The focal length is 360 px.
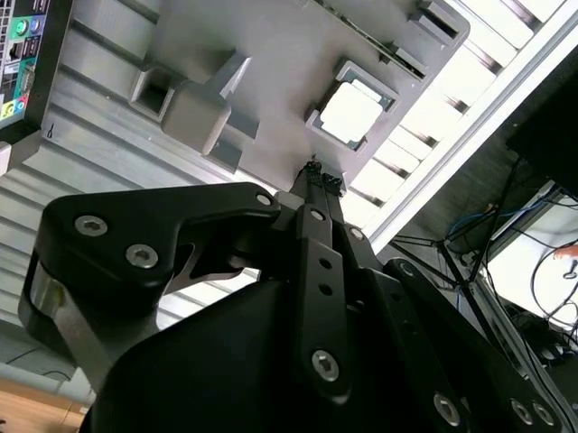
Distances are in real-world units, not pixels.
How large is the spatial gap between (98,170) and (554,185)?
1161mm

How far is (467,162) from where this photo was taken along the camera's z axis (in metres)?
1.273

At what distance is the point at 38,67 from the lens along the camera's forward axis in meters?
0.293

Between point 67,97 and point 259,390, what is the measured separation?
1.171ft

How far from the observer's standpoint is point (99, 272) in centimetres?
6.7

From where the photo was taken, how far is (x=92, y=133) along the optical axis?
1.127 feet

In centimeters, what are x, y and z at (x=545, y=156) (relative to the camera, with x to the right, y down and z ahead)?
(77.1, -17.4, 105.6)

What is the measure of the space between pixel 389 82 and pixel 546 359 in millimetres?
1999

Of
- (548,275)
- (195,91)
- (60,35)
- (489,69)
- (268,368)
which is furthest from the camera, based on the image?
(548,275)

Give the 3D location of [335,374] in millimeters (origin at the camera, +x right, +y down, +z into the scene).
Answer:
(8, 28, 63)

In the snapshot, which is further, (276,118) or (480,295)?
(480,295)

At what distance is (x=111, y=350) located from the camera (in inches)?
2.48

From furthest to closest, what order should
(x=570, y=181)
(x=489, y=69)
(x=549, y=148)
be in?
(x=549, y=148) → (x=570, y=181) → (x=489, y=69)

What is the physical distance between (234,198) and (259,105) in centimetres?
23.1

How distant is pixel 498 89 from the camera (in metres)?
0.314

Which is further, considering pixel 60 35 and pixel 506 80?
pixel 506 80

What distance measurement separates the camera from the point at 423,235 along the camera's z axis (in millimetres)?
1456

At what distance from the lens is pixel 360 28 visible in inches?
11.14

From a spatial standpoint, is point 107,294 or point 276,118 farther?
point 276,118

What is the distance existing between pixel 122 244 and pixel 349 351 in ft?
0.166

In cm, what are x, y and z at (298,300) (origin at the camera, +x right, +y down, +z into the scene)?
(0.2, 1.8, 7.7)

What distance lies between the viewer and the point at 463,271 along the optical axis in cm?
116.6
